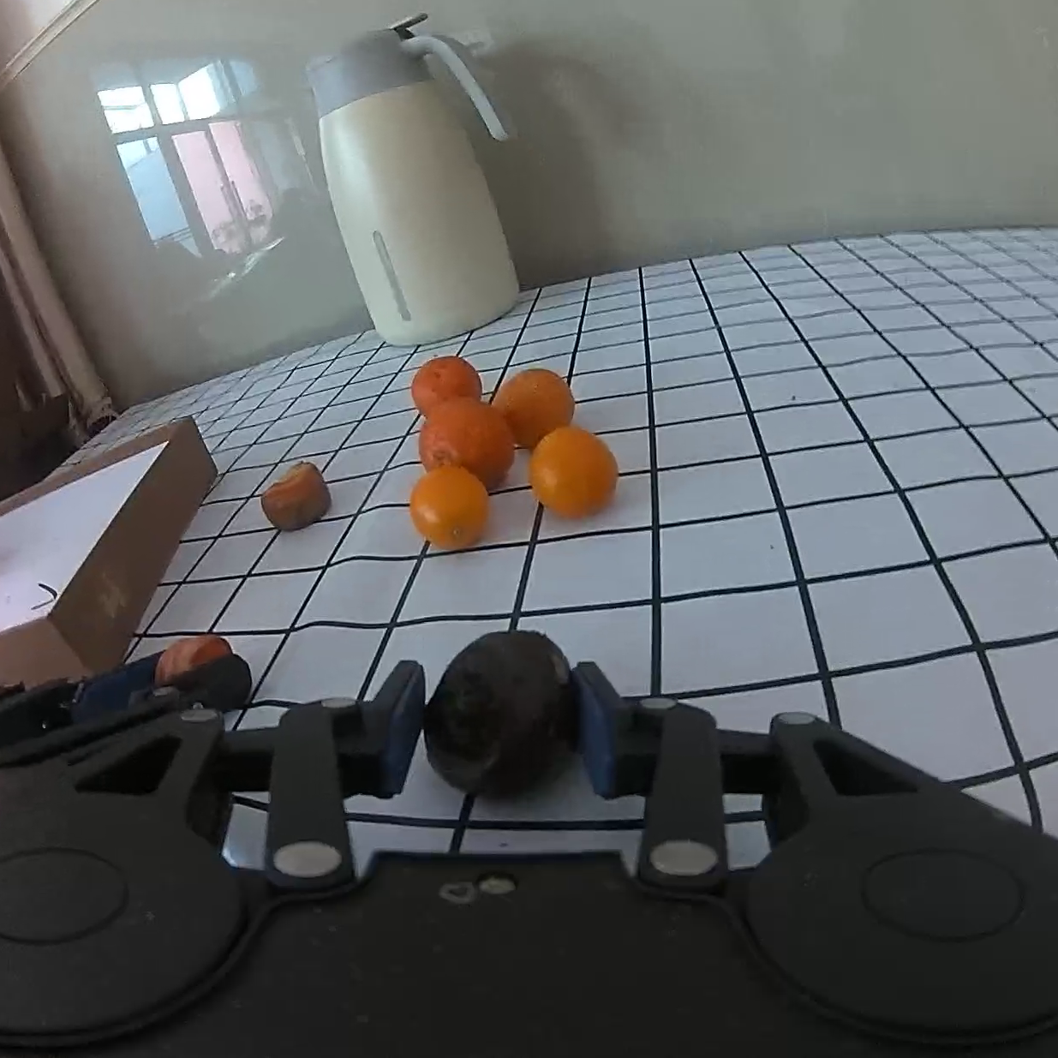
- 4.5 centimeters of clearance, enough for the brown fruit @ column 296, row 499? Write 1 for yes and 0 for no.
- 1
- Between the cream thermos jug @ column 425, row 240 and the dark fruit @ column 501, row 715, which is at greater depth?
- The cream thermos jug
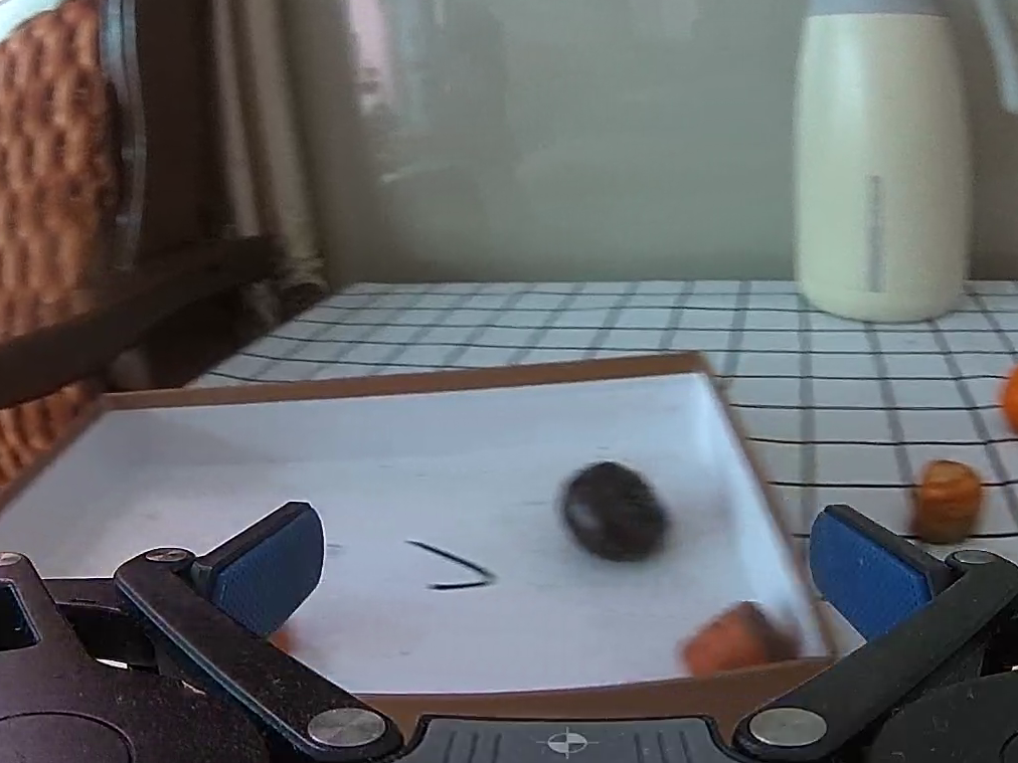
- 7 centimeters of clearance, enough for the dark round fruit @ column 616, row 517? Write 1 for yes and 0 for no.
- 1
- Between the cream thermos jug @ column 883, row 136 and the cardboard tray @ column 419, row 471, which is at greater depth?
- The cream thermos jug
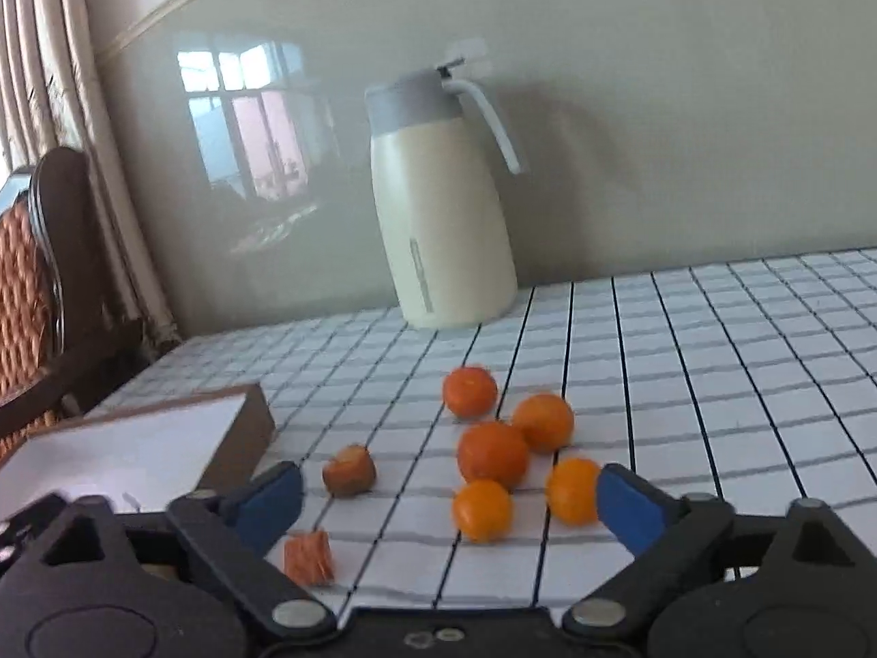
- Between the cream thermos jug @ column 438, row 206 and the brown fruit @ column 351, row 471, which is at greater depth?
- The cream thermos jug
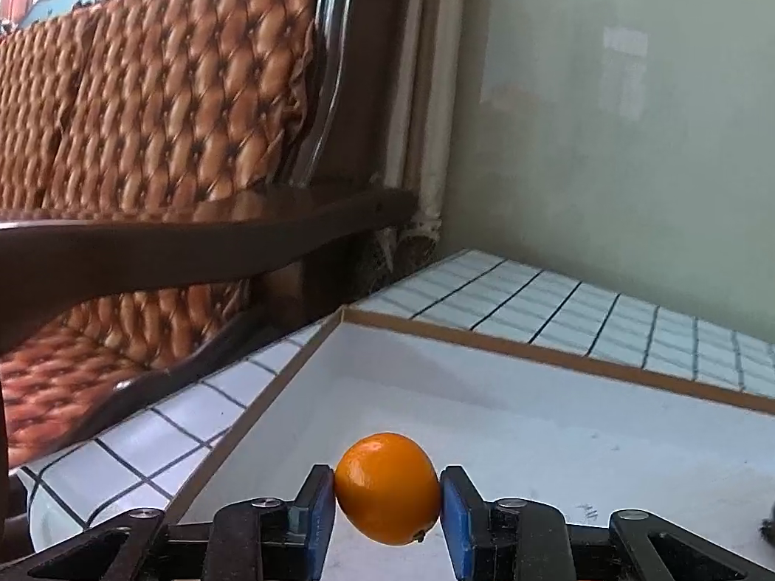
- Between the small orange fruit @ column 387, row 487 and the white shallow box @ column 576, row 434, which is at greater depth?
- The white shallow box
